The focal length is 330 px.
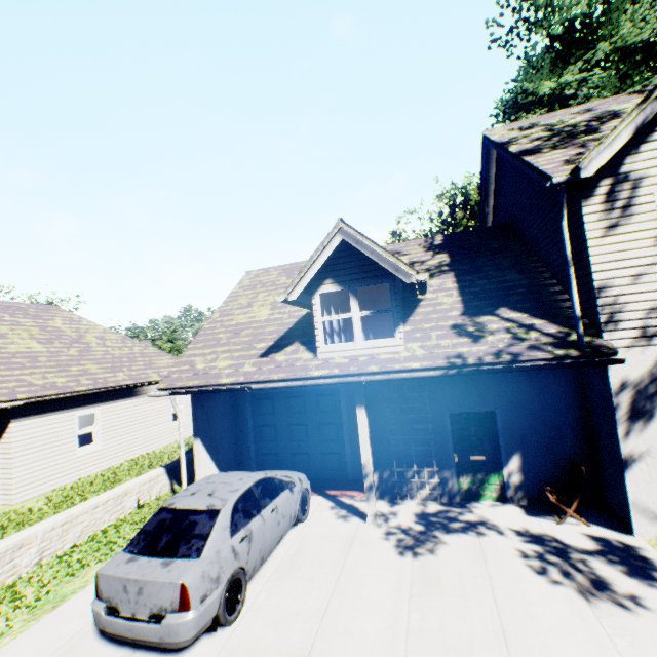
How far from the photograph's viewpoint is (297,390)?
1085 cm

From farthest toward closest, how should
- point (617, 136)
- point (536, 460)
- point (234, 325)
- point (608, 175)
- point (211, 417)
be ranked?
point (234, 325)
point (211, 417)
point (536, 460)
point (608, 175)
point (617, 136)

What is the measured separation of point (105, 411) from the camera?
46.5 feet

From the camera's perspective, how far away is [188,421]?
18.8 m

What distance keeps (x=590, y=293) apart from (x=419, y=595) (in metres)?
6.41

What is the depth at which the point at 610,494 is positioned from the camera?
267 inches

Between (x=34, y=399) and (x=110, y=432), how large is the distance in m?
3.67

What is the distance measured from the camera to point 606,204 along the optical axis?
6438 mm

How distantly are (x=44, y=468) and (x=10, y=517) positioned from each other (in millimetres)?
2196

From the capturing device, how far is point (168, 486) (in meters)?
10.7

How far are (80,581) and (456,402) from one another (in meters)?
8.82

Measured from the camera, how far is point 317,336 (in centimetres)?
825

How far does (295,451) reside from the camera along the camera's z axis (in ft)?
35.4

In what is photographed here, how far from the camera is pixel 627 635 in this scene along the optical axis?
13.7 feet

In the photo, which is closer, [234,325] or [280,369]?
[280,369]

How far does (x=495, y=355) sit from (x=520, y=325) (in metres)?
1.15

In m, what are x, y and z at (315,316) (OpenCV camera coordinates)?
(-0.32, -0.30, 8.29)

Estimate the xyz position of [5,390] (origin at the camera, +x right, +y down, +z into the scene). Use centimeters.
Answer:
(-1086, 209, 1105)

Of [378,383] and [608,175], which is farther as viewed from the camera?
[378,383]

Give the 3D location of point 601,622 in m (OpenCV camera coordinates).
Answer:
(3.66, 3.95, 4.41)

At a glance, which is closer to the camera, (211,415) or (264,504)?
(264,504)

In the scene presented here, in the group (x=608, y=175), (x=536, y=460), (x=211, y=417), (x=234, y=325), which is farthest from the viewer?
(x=234, y=325)

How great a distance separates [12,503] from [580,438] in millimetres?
16799
